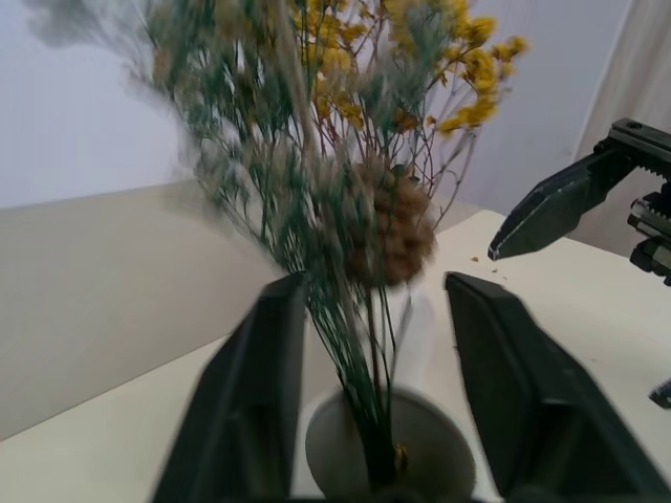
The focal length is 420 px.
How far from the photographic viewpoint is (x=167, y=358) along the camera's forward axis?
33.8 centimetres

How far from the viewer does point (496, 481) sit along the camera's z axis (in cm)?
7.7

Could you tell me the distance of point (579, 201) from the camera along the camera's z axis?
0.567ft

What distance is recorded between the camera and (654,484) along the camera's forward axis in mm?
56

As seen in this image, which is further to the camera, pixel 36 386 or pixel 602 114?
pixel 602 114

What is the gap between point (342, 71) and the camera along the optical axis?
121 millimetres

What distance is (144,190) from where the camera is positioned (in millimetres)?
621

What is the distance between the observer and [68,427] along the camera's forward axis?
27.2cm

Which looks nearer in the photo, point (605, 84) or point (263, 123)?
point (263, 123)

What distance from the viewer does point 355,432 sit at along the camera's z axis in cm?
15.0

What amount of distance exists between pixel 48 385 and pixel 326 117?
1.011 ft

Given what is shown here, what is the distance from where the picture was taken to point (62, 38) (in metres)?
0.489

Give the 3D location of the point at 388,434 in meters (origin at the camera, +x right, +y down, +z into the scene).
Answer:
(0.019, 0.065, 0.146)

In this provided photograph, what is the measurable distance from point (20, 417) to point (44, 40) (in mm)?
433

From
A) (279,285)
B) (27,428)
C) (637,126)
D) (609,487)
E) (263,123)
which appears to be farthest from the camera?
(27,428)

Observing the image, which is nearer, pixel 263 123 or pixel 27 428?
pixel 263 123

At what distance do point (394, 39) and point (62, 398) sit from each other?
32.0 centimetres

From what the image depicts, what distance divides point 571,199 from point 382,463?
13.0 centimetres

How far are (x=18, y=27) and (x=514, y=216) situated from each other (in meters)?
0.570

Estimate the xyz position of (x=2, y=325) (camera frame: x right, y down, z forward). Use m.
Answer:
(-0.286, 0.062, 0.350)

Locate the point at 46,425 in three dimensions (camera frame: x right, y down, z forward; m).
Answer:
(-0.192, 0.115, 0.270)

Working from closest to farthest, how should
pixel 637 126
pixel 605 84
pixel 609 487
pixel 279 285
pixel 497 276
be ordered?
1. pixel 609 487
2. pixel 279 285
3. pixel 637 126
4. pixel 497 276
5. pixel 605 84

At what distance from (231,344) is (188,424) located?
1.5 cm
